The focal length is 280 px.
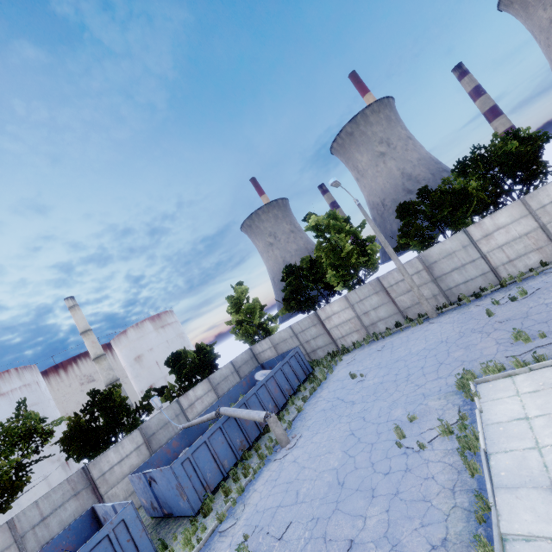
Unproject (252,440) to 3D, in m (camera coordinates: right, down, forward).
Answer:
(-1.24, 8.61, 14.47)

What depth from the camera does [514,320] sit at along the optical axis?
11.4 meters

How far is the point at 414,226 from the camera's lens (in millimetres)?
19078

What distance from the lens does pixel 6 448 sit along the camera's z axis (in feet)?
48.2

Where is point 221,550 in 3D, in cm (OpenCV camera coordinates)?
(-170, 855, 859)

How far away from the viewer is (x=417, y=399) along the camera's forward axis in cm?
1007

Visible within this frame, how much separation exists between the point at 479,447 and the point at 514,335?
201 inches

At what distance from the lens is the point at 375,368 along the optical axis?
1491cm

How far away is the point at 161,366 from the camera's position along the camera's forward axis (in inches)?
2025

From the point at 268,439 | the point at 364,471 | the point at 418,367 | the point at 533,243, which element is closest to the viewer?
the point at 364,471

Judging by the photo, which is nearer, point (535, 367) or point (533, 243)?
point (535, 367)

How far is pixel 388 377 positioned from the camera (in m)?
13.1

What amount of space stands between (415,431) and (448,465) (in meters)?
1.80

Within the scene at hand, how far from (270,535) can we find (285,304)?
71.2ft

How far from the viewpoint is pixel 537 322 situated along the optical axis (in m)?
10.3

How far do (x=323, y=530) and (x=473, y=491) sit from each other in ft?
12.4

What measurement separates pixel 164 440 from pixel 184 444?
2.90 m

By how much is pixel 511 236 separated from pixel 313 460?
15605 millimetres

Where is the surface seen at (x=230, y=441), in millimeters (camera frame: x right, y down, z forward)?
(-2229, 8130, 13586)

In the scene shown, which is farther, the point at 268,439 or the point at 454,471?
the point at 268,439

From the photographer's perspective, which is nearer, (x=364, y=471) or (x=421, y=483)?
(x=421, y=483)

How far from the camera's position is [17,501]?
31484mm

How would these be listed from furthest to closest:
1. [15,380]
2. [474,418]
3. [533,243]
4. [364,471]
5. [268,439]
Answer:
[15,380] → [533,243] → [268,439] → [364,471] → [474,418]
